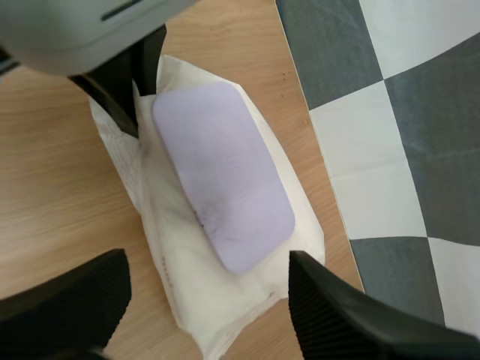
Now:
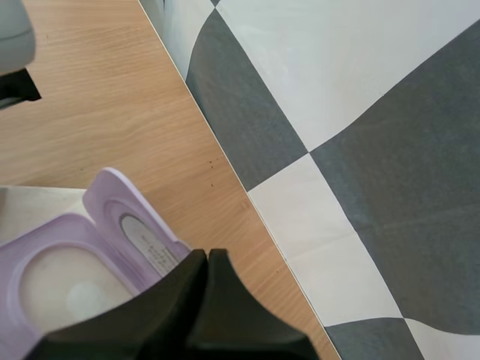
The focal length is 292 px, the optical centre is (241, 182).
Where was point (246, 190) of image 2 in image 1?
[309, 108]
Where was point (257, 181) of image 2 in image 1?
[323, 101]
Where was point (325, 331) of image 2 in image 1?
[349, 243]
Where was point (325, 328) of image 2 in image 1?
[350, 241]
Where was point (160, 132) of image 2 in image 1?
[245, 34]
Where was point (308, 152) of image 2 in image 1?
[383, 79]
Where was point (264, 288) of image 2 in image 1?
[310, 196]
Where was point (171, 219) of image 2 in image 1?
hidden
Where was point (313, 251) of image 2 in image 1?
[359, 173]
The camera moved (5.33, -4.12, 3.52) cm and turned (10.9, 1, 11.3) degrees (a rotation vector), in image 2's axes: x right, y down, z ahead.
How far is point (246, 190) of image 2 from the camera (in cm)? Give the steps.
Same point in image 1: (309, 108)
Lens distortion: small
Without the rotation = (309, 108) rotated by (-10.9, -1, -11.3) degrees = (292, 154)
Shift in x = 292 − 246 = 46 px
Pixels from centre = 292 − 241 = 51 px
Depth = (focal length × move right − pixels from centre × move ahead) / shift = (292 × 5.33 − 51 × 3.52) / 46 = (1556.36 − 179.52) / 46 = 1376.84 / 46 = 29.9 cm
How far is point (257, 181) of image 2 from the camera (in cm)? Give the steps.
Same point in image 1: (323, 101)
Lens distortion: small
Without the rotation = (323, 101) rotated by (-10.9, -1, -11.3) degrees = (303, 145)
Shift in x = 303 − 257 = 46 px
Pixels from centre = 303 − 241 = 62 px
Depth = (focal length × move right − pixels from centre × move ahead) / shift = (292 × 5.33 − 62 × 3.52) / 46 = (1556.36 − 218.24) / 46 = 1338.12 / 46 = 29.1 cm
